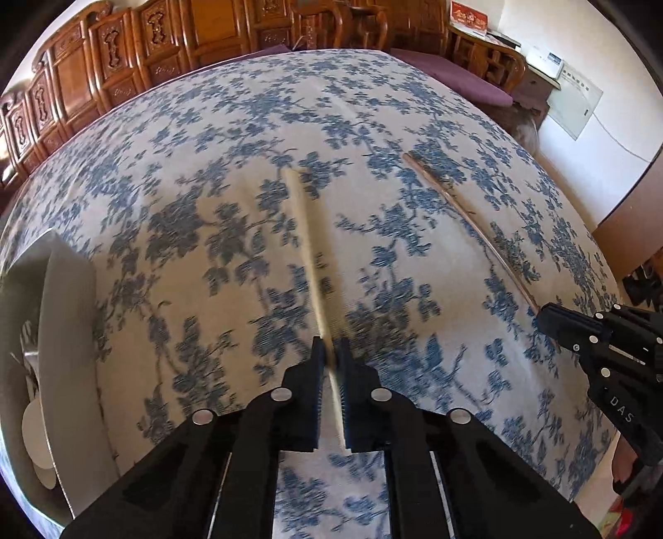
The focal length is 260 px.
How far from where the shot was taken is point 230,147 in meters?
0.204

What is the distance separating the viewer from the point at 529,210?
0.190m

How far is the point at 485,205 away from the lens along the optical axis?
18.5 centimetres

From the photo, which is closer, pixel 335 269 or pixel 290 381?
pixel 290 381

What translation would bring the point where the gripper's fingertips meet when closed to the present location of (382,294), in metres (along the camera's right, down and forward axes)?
(0.030, -0.028, 0.015)

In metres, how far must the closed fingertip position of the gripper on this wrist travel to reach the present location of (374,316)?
0.031

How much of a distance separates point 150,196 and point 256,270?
0.139 meters

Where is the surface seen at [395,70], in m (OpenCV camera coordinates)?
(0.119, -0.389, 0.338)

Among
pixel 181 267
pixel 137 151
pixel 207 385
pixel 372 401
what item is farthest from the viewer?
pixel 137 151

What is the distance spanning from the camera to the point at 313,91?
0.266 metres

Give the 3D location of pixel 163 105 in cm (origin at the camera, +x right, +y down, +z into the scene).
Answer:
(-27.7, -29.2, 27.4)

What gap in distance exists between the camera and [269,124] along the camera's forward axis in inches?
8.72

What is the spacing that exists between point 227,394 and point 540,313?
0.667ft

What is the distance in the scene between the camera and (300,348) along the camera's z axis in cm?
13.1

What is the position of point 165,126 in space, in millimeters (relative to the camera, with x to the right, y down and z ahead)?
(-218, -205, 236)

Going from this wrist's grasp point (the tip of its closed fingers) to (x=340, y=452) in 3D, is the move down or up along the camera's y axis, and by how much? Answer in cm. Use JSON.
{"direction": "down", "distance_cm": 5.1}

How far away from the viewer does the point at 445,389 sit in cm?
12.2

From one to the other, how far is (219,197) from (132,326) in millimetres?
114

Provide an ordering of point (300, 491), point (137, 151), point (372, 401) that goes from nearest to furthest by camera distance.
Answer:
point (372, 401) → point (300, 491) → point (137, 151)

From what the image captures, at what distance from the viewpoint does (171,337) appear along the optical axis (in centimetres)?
12.8

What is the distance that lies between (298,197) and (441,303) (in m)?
0.121

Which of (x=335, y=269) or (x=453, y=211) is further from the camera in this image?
(x=453, y=211)

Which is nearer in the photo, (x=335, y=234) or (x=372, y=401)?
(x=372, y=401)

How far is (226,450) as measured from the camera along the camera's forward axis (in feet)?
0.204

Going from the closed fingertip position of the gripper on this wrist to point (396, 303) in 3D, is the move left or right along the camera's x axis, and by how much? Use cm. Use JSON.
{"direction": "right", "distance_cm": 3.8}

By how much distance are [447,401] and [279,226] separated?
14.9cm

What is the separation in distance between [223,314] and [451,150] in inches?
10.06
